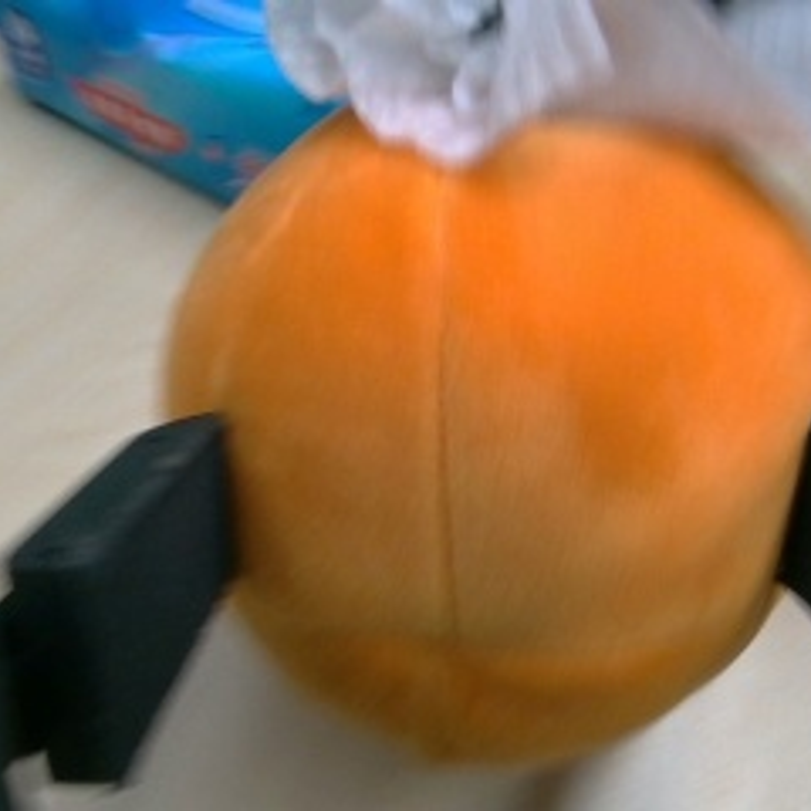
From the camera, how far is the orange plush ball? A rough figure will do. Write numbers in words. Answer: eighty-two millimetres
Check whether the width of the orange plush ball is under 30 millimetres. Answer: no
